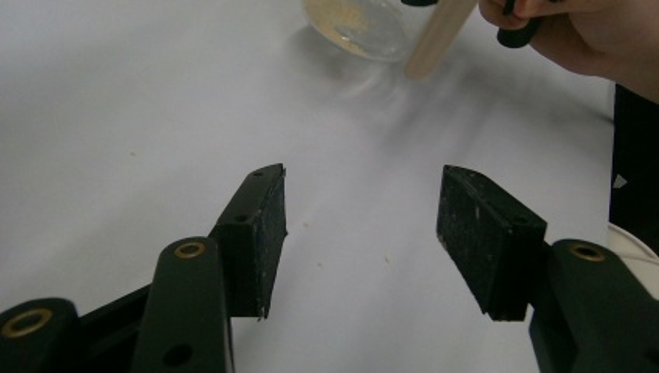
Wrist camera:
How do the jug at pixel (361, 27) and the point at (334, 283) compare, which is closer to the camera? Format: JSON

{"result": "point at (334, 283)"}

Tell me if the point at (341, 62) is farther away than the point at (613, 111). Format: JSON

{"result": false}

Which is the closer of the two, the point at (205, 244) or the point at (299, 132)? Format: JSON

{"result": "point at (205, 244)"}

How far is the jug at pixel (361, 27) to the point at (299, 132), in mm? Format: JSON

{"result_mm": 118}

Give an estimate of the distance between the point at (148, 247) and the point at (341, 62). In mm, please. Format: JSON

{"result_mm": 169}

